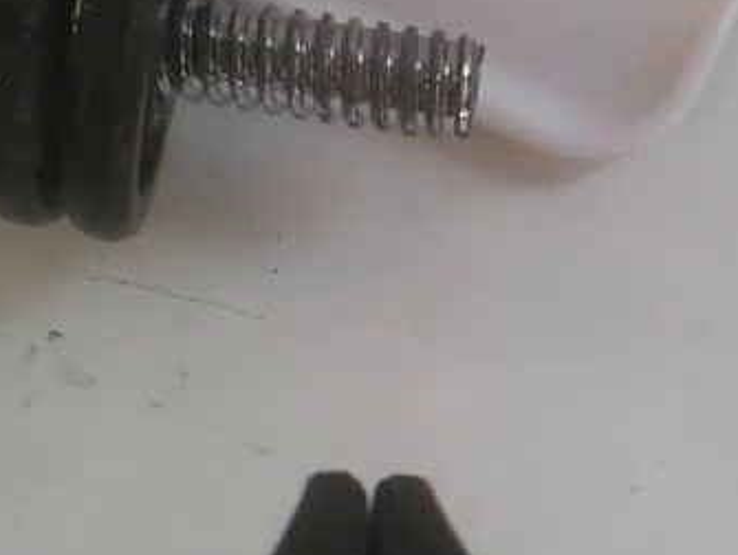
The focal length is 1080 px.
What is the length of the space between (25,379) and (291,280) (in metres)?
0.079

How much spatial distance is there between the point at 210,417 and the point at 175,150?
0.078 meters

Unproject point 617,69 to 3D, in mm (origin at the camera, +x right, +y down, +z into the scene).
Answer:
(71, -59, 313)

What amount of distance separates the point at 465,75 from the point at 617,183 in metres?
0.064

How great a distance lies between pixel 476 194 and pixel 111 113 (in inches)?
4.39

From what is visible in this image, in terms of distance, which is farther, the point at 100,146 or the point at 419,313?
the point at 419,313

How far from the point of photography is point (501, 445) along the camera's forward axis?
0.954 ft

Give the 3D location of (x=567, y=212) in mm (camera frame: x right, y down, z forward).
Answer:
(55, -18, 304)

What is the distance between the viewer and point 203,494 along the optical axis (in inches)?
11.48

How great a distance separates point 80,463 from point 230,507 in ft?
0.142

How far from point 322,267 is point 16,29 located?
0.108 metres

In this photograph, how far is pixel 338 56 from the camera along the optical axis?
26.3 cm

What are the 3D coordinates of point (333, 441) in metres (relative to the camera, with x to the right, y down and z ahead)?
(-0.010, 0.045, 0.293)

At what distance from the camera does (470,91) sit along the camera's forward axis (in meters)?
0.268

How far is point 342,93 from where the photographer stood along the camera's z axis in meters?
0.266

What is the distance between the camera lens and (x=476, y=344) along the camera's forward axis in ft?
0.976

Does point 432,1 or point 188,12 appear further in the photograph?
point 432,1

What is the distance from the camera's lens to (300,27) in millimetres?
266

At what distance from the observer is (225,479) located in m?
0.292

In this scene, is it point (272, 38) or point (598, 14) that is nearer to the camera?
point (272, 38)

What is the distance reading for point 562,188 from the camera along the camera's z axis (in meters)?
0.306
